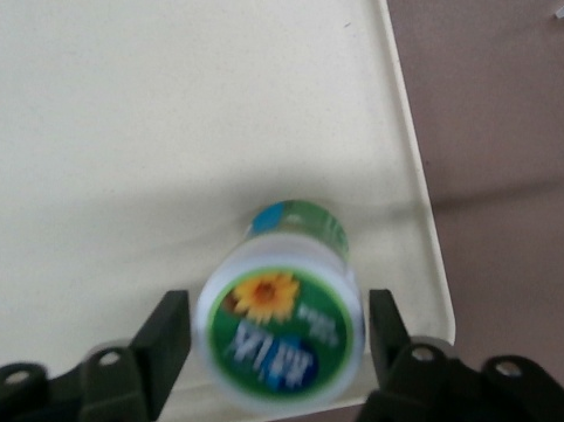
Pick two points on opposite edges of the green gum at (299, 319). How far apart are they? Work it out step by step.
True size ≈ 5.1 cm
Edges: (222, 261), (359, 364)
Apparent size = √((359 − 222)² + (364 − 261)²) = 171 px
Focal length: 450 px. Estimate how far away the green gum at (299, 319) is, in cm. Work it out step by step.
Depth = focal length × true size / apparent size = 450 × 5.1 / 171 = 13.4 cm
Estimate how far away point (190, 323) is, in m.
0.14
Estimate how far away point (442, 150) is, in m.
0.22
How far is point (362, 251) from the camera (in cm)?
22.3
